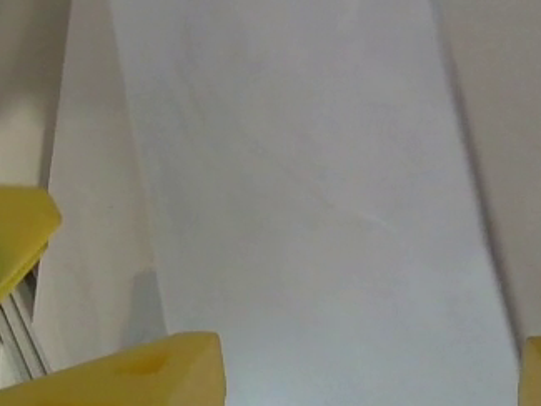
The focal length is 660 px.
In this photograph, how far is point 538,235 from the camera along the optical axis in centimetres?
15.9

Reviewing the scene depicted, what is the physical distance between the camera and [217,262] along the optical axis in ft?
0.970

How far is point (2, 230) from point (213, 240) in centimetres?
9.8

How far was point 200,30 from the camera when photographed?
0.938 ft

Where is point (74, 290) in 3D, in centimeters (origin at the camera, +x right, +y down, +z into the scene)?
(-12.6, 5.5, 45.6)

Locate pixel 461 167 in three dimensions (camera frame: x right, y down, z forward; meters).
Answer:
(0.053, -0.010, 0.176)

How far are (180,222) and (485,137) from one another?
0.183 m

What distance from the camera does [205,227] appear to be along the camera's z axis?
0.301 meters

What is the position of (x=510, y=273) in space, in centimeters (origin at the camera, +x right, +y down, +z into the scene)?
(6.3, 1.9, 16.7)

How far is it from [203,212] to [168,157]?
0.129ft

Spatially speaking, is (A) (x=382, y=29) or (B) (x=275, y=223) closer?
(A) (x=382, y=29)

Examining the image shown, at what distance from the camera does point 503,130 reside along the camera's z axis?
163mm

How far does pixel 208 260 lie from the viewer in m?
0.301

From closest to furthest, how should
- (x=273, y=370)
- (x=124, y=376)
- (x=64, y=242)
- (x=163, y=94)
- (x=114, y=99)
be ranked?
(x=124, y=376), (x=273, y=370), (x=163, y=94), (x=114, y=99), (x=64, y=242)

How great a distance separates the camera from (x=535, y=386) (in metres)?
0.086

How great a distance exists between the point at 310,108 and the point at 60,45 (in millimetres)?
306

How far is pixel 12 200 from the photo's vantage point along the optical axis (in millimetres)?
226

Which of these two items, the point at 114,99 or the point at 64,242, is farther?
the point at 64,242

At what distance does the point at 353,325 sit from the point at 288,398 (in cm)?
5.5

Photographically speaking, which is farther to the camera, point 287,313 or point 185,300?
point 185,300

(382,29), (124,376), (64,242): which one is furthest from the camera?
(64,242)

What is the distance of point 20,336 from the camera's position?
1.862ft

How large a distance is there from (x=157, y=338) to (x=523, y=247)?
0.800 feet
